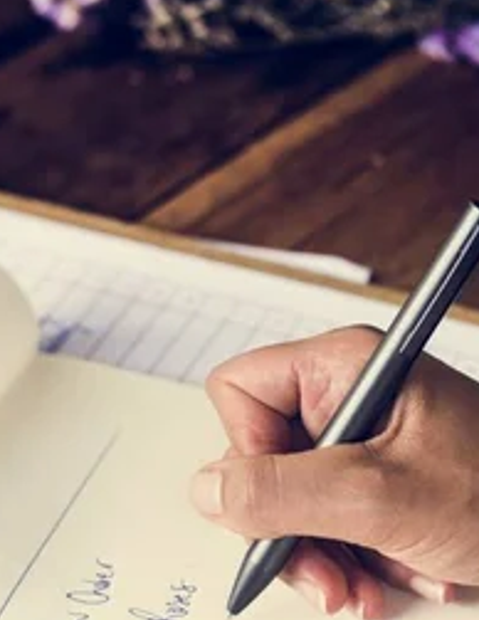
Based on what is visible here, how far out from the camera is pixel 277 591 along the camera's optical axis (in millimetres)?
843

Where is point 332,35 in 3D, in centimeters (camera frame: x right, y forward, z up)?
(6, 131, 18)

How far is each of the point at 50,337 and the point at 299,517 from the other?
0.28 m

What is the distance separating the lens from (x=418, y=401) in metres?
0.81

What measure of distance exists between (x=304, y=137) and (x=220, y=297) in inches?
7.7

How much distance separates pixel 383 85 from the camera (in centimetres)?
126

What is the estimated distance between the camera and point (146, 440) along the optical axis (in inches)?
36.2

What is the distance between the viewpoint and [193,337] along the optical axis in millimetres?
1020

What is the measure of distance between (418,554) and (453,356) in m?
0.21

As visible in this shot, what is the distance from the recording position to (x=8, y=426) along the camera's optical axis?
933mm

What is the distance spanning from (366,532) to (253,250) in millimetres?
344

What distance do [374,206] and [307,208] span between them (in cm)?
4

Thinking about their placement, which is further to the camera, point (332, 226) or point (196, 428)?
point (332, 226)

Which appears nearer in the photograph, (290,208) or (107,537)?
(107,537)

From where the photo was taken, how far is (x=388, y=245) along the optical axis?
1.10 meters

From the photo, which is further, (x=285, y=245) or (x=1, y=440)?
(x=285, y=245)

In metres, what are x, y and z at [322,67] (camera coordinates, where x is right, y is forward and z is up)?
(0.05, 1.29, 0.16)

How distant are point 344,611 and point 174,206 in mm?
398

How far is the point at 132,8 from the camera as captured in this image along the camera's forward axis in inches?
54.2

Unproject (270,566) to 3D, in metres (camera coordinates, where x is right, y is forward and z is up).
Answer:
(0.01, 0.81, -0.11)

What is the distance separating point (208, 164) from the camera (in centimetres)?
120
